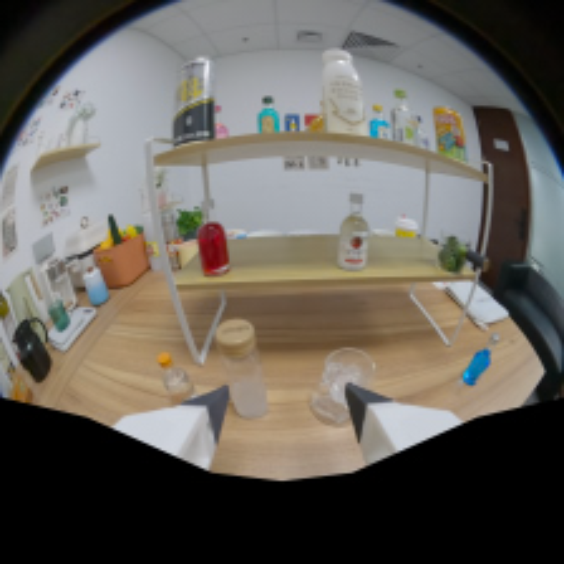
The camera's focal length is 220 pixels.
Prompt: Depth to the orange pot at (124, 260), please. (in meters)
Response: The orange pot at (124, 260) sits about 0.587 m away.

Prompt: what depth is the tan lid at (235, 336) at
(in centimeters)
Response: Estimated at 19.7 cm.

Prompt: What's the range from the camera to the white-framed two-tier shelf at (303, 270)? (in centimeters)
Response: Close to 28.5 cm.

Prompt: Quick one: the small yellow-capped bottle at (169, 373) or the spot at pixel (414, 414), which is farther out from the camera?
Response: The farther one is the small yellow-capped bottle at (169, 373).

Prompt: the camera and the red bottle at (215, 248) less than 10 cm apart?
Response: No.

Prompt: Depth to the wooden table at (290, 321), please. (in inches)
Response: I'd estimate 17.8 in.

